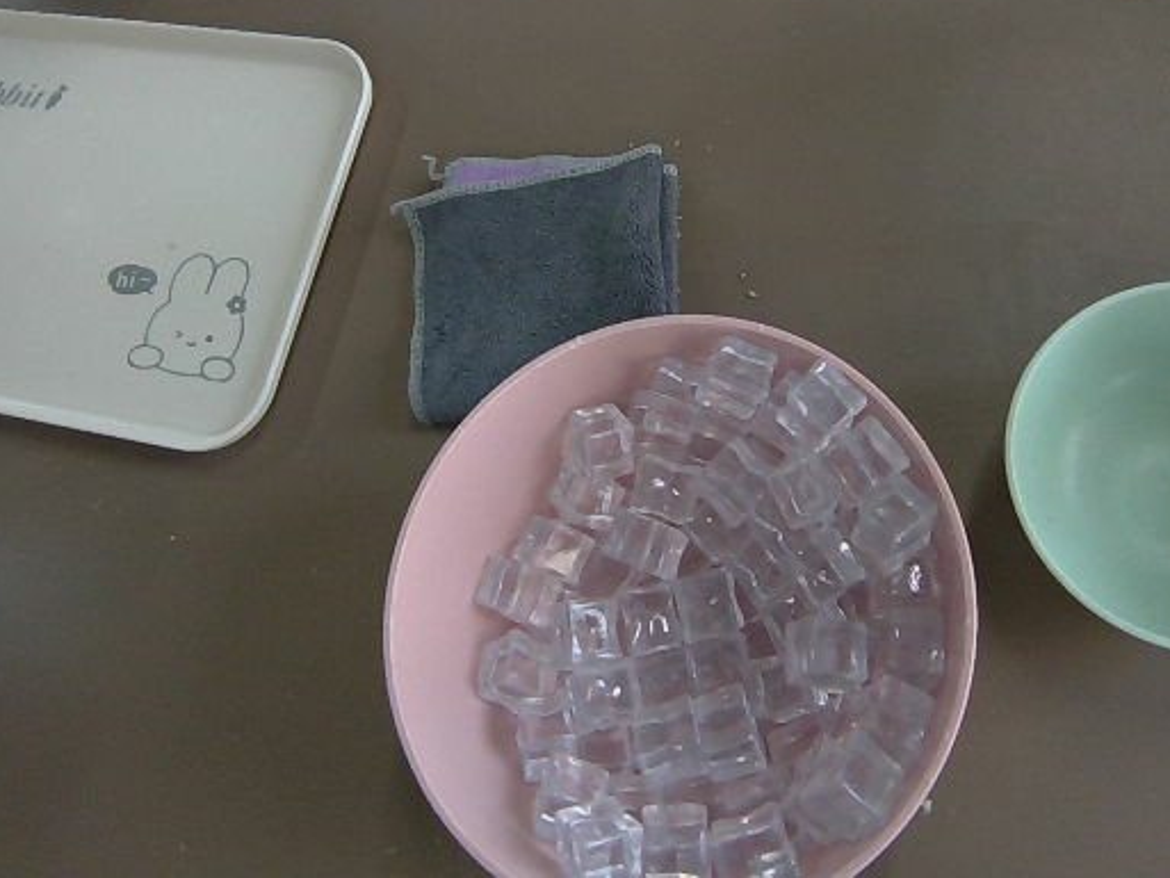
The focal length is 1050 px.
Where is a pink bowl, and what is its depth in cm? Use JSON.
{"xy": [493, 473], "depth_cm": 39.9}
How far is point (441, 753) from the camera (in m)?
0.356
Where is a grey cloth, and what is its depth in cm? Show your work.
Location: (548, 249)
Endpoints: (415, 295), (675, 275)
Size in pixels = sqrt((675 - 415)^2 + (295 - 275)^2) = 261 px
True size: about 12.5 cm
Distance from the camera = focal length * true size / size in pixels = 1050 * 12.5 / 261 = 50.3 cm
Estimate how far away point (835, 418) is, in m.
0.364
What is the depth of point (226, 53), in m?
0.572
